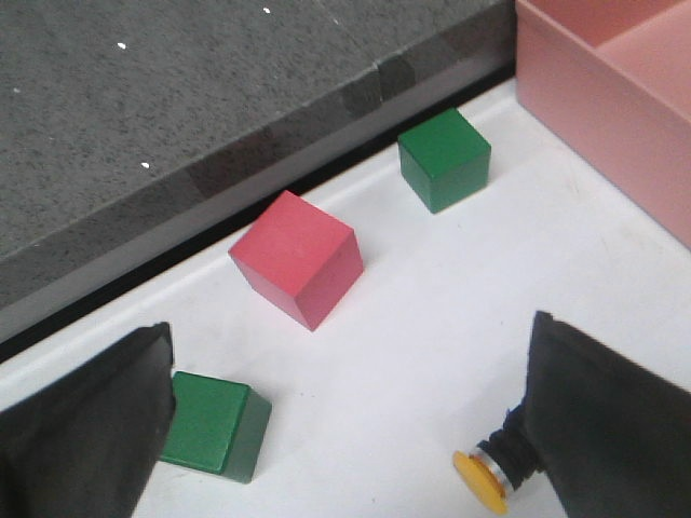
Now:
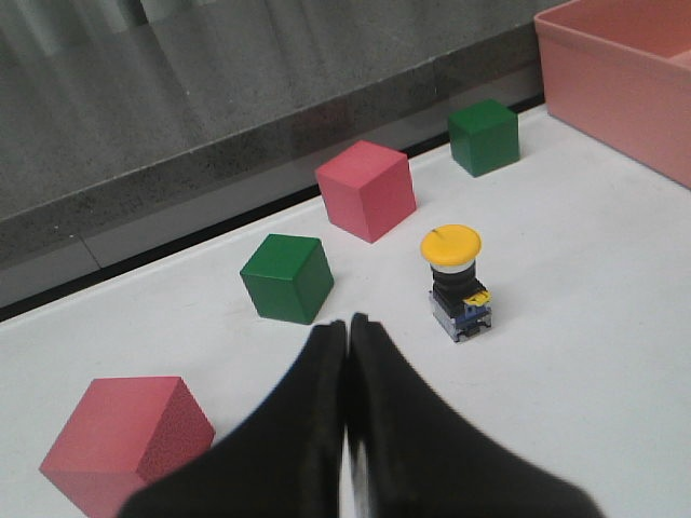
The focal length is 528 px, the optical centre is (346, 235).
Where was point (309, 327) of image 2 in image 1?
[248, 486]
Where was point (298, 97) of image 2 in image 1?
[186, 124]
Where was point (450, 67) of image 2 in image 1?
[399, 64]
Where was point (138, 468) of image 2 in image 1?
out of view
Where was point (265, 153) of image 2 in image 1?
[150, 214]
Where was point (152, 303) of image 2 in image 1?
hidden
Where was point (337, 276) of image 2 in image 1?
[274, 394]
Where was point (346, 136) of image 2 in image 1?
[262, 170]
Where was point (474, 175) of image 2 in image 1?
[433, 211]
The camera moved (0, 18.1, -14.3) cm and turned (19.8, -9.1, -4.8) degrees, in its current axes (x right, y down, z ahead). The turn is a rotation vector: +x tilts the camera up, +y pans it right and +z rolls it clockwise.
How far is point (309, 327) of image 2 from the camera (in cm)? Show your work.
In image 1: (248, 486)
Lens distortion: small
Corrected for the turn = (248, 486) rotated by (-19.8, 9.1, 4.8) degrees = (284, 747)
Disparity in y = 747 - 327 = 420 px
Pixels from centre = 747 - 235 = 512 px
Depth = (focal length * move down - pixels from centre * move ahead) / disparity = (528 * 18.1 - 512 * (-14.3)) / 420 = (9556.8 - (-7321.6)) / 420 = 16878.4 / 420 = 40.2 cm
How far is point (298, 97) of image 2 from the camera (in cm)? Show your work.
In image 1: (186, 124)
Lens distortion: small
Corrected for the turn = (186, 124) rotated by (-19.8, 9.1, 4.8) degrees = (278, 300)
Disparity in y = 300 - 97 = 203 px
Pixels from centre = 300 - 235 = 65 px
Depth = (focal length * move down - pixels from centre * move ahead) / disparity = (528 * 18.1 - 65 * (-14.3)) / 203 = (9556.8 - (-929.5)) / 203 = 10486.3 / 203 = 51.7 cm
